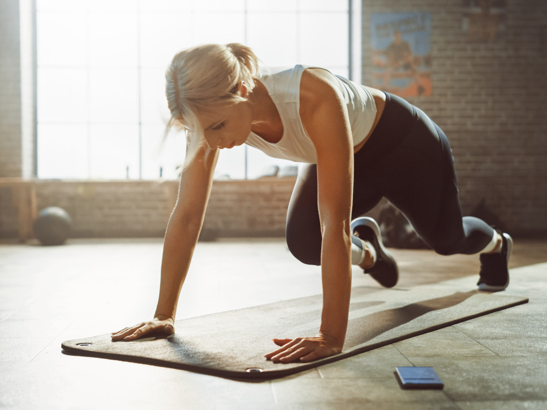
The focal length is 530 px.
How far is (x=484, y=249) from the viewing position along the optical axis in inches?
92.4

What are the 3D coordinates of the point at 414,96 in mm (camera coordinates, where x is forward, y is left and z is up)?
(6652, -1737, 1332)

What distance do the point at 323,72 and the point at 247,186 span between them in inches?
191

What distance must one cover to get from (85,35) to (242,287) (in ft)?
16.6

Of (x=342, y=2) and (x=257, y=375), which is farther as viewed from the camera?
(x=342, y=2)

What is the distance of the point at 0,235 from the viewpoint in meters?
6.33

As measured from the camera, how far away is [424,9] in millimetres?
6632

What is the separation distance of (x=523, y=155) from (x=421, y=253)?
2.97 metres

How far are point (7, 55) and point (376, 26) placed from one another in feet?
14.9

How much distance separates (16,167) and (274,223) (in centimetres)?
327

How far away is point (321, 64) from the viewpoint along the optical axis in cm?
682

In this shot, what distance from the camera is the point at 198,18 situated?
659 cm

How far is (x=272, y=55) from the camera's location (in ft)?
22.0

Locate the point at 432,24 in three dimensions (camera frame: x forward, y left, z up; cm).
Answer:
(665, -194, 222)

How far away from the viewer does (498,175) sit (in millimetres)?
6752

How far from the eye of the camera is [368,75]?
656cm

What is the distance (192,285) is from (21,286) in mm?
898

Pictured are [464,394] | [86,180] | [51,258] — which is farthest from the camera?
[86,180]

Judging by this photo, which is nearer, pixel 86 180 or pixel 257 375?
pixel 257 375

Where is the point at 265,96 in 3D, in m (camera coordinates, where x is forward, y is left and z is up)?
(1.44, 0.02, 0.29)

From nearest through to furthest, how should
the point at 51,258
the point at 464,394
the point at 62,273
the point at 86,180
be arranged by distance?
the point at 464,394
the point at 62,273
the point at 51,258
the point at 86,180

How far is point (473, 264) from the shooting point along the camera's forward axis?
3.69 meters
